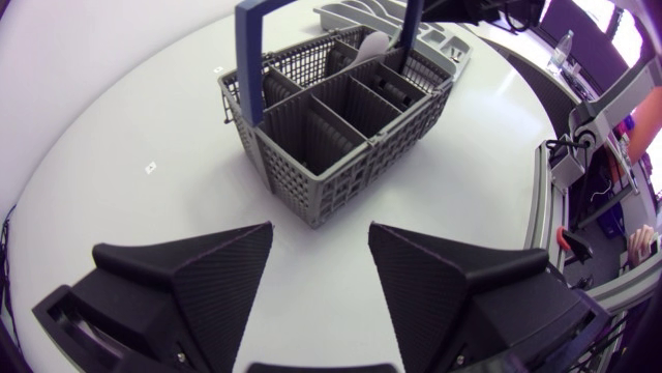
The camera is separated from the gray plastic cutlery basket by 23.0 cm.
